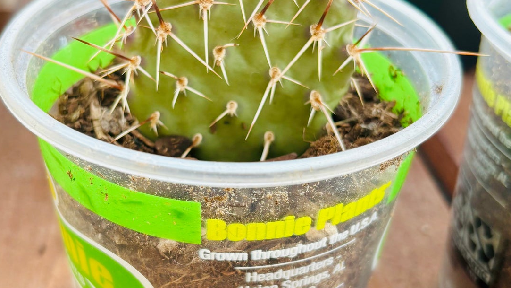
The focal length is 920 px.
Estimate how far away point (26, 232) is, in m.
0.334
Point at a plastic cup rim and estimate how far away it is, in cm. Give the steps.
Location: (227, 169)
Edges: (4, 103), (441, 121)
Apparent size = sqrt((441 - 4)**2 + (121 - 103)**2) = 437 px
Physical size ~ 9.9 cm
Depth = focal length * physical size / apparent size = 920 * 9.9 / 437 = 20.8 cm
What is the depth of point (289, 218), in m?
0.208
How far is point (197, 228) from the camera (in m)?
0.209
